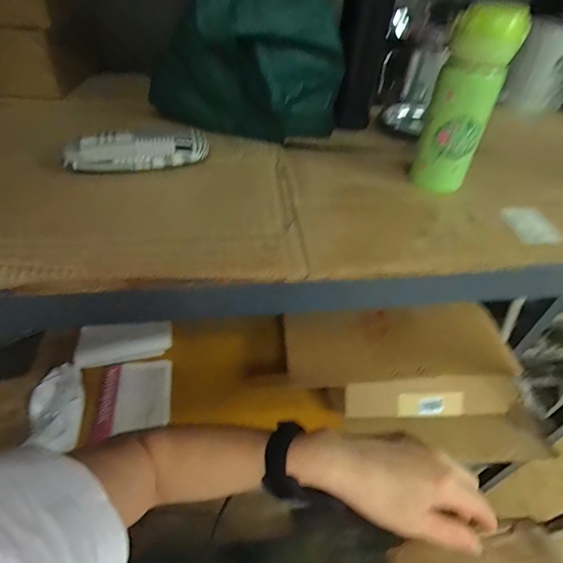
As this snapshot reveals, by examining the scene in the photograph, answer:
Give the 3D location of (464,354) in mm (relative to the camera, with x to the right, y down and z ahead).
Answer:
(422, 169, 818)

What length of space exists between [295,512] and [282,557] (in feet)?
0.435

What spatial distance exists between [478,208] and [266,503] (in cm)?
98.2

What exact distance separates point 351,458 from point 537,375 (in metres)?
1.094

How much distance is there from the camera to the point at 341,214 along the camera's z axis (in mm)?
378

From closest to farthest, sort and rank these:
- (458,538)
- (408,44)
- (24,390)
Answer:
(458,538), (408,44), (24,390)

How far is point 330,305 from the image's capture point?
37.5 centimetres

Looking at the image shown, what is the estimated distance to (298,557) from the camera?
116.5cm

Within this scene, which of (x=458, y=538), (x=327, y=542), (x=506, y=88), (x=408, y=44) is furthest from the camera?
(x=327, y=542)

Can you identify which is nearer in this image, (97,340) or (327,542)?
(97,340)

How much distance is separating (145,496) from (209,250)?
0.796ft

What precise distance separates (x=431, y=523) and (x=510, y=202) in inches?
13.23

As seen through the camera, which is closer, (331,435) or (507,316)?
(331,435)

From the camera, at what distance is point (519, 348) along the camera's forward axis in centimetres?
97.2

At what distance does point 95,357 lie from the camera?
0.793 m

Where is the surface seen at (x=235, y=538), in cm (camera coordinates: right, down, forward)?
(-12.7, 71.5, 98.5)

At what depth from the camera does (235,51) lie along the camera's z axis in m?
0.423

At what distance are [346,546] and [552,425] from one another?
2.550 feet

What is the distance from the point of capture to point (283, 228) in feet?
1.137

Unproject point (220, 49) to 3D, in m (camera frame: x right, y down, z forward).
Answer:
(-0.073, -0.279, 0.426)

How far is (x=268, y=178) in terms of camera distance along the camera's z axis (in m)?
0.418

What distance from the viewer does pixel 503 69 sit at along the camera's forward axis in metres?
0.357

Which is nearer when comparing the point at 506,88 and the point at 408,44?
the point at 408,44
